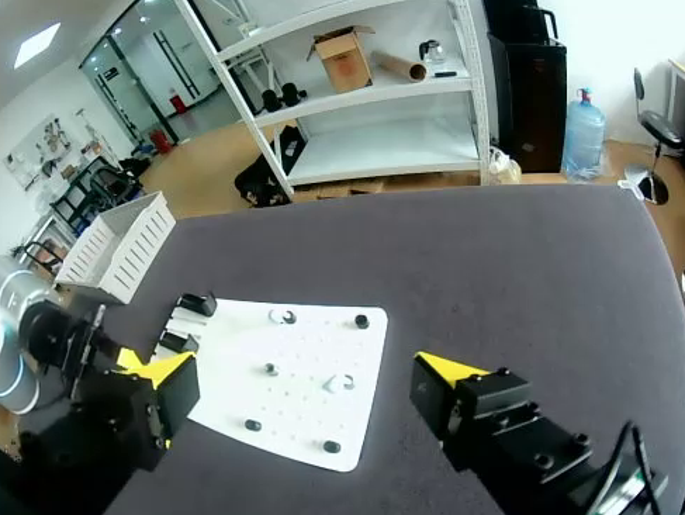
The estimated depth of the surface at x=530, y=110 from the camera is 3.7 feet.
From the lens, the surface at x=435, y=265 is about 1.0 feet away.
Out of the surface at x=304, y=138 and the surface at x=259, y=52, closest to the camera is the surface at x=259, y=52.
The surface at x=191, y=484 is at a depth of 0.7 feet.
